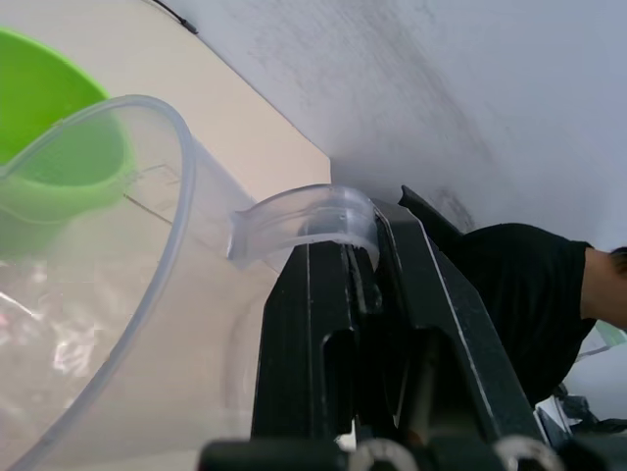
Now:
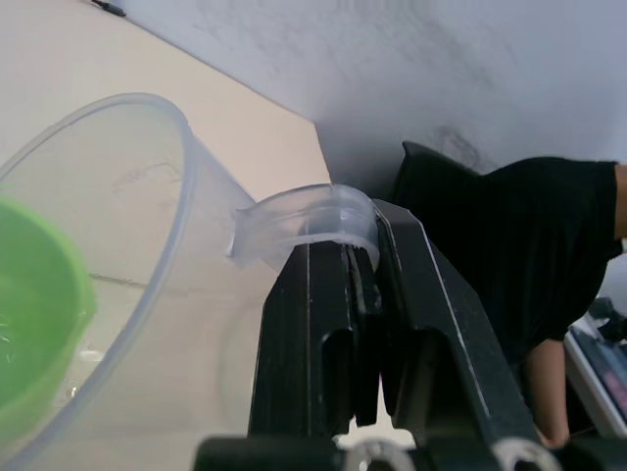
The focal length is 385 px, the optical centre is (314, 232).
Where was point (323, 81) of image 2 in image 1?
[344, 123]
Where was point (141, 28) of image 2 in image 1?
[206, 47]
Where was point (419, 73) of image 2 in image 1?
[428, 134]
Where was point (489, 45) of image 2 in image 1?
[491, 124]
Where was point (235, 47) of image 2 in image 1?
[277, 78]
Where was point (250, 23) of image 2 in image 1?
[294, 61]
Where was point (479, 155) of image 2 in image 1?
[473, 223]
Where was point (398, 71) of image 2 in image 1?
[409, 128]
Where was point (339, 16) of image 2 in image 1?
[367, 72]
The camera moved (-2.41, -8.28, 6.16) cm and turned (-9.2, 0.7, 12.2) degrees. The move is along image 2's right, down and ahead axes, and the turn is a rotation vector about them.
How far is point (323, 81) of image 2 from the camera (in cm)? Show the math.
Same point in image 1: (344, 123)
Lens distortion: small
Without the rotation = (344, 123) rotated by (9.2, -0.7, -12.2) degrees = (309, 49)
Parallax in y = 49 - 81 = -32 px
Pixels from centre = 49 - 232 = -183 px
Depth = (focal length · move down - pixels from centre · move ahead) / parallax = (385 · (-8.28) - (-183) · 6.16) / (-32) = (-3187.8 - (-1127.28)) / (-32) = -2060.52 / (-32) = 64.4 cm
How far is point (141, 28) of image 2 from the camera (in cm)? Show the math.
Same point in image 1: (206, 47)
Lens distortion: small
Without the rotation = (206, 47) rotated by (9.2, -0.7, -12.2) degrees = (143, -5)
Parallax in y = -5 - 28 = -33 px
Pixels from centre = -5 - 232 = -237 px
Depth = (focal length · move down - pixels from centre · move ahead) / parallax = (385 · (-8.28) - (-237) · 6.16) / (-33) = (-3187.8 - (-1459.92)) / (-33) = -1727.88 / (-33) = 52.4 cm
